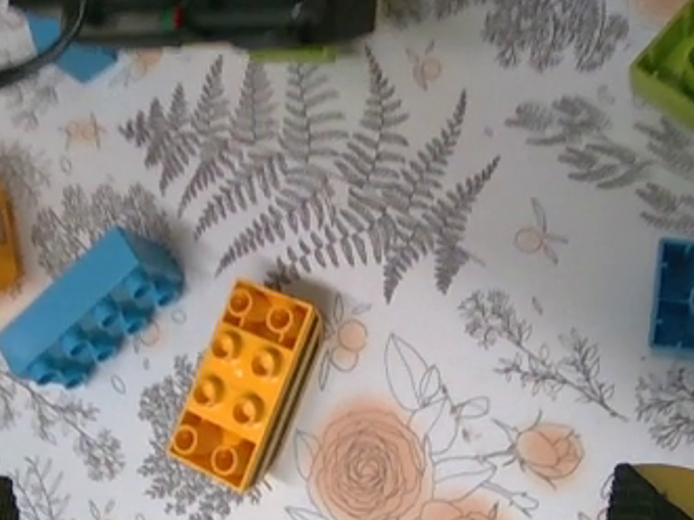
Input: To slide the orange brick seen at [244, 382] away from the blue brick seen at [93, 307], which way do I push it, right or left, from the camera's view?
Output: right
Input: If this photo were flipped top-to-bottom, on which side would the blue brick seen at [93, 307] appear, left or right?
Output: left
